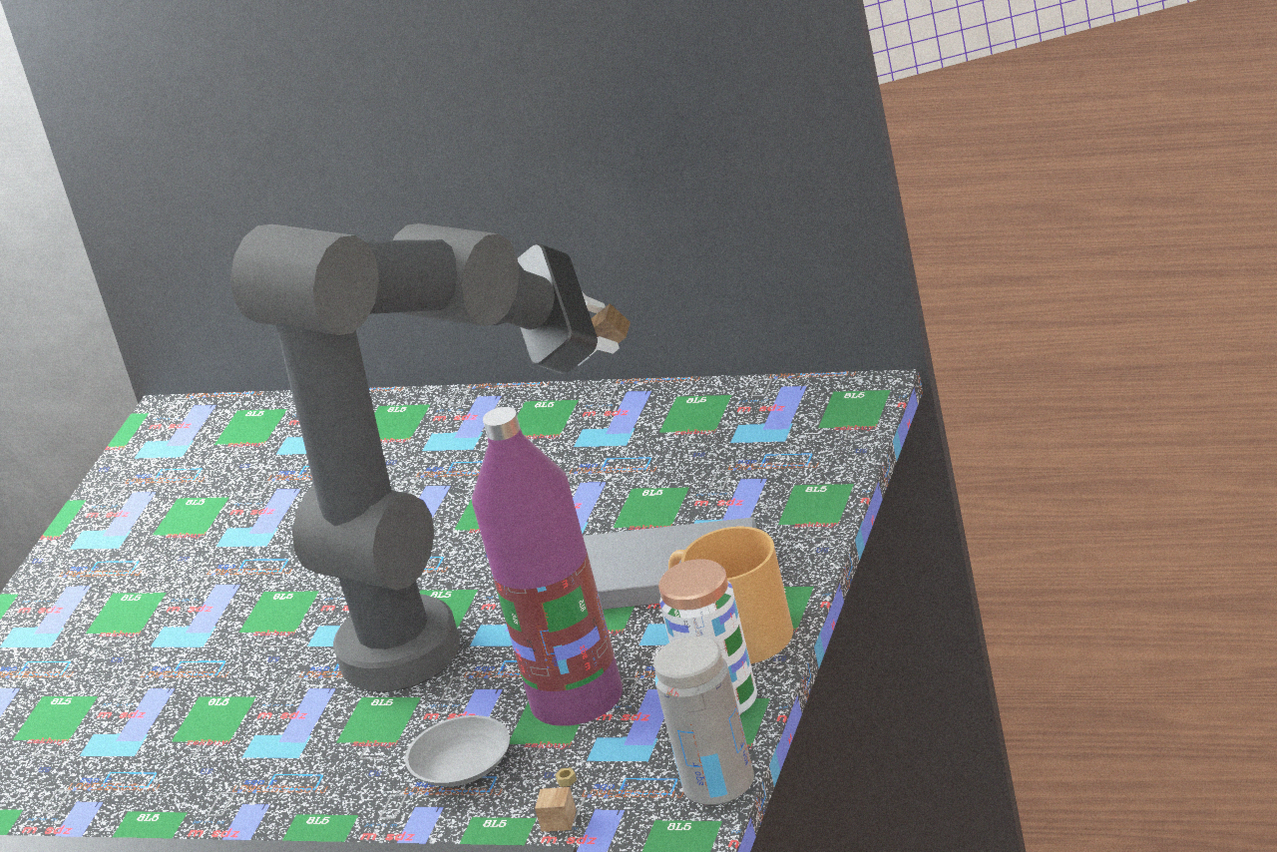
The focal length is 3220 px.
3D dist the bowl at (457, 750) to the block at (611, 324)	55 centimetres
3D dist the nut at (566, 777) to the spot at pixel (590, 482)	50 centimetres
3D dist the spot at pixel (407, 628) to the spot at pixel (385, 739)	12 centimetres
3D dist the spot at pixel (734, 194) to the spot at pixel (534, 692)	63 centimetres
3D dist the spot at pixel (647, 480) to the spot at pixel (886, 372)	28 centimetres
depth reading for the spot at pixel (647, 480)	328 centimetres
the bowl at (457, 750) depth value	295 centimetres
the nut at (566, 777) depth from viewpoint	287 centimetres
